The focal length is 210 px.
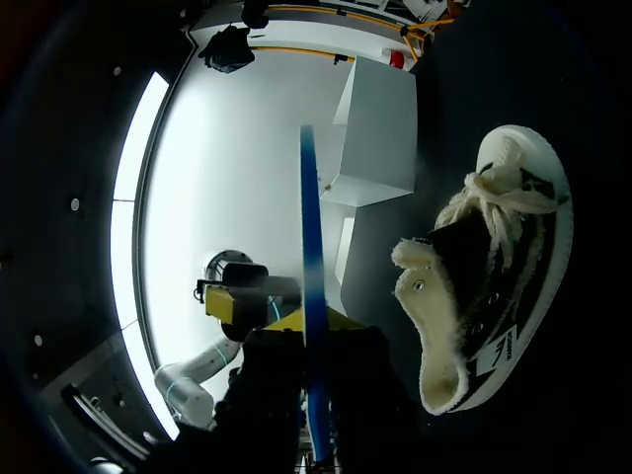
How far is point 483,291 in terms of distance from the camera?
0.254ft

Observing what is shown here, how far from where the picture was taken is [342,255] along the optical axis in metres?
1.500

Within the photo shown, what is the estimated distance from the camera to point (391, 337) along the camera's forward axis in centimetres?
32.4

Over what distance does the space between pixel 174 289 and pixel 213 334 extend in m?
0.579

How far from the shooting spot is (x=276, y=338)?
7.5 centimetres

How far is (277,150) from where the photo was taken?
1.525m

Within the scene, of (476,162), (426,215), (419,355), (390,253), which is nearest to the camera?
(476,162)

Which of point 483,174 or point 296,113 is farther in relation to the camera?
point 296,113

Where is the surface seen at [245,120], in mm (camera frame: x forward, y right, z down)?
(1477, -609, -955)

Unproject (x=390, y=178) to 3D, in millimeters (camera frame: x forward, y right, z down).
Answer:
(337, 126, -99)

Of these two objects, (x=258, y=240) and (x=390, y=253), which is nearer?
(x=390, y=253)

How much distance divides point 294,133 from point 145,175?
149.2cm

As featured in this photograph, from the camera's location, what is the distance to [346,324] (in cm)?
8.8

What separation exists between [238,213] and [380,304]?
1.430 meters

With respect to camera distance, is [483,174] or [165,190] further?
[165,190]

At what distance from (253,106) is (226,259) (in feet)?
5.446

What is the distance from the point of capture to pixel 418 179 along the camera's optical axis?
32.8 centimetres

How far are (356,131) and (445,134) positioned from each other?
5.97 inches

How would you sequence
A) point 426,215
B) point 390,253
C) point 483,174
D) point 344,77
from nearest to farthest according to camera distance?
1. point 483,174
2. point 426,215
3. point 390,253
4. point 344,77

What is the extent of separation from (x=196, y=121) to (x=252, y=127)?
23.49 inches

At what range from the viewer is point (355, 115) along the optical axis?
32.1cm

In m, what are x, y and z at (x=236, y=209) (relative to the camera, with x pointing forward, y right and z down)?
(1.564, -0.651, -0.201)

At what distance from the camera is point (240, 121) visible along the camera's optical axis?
1475mm
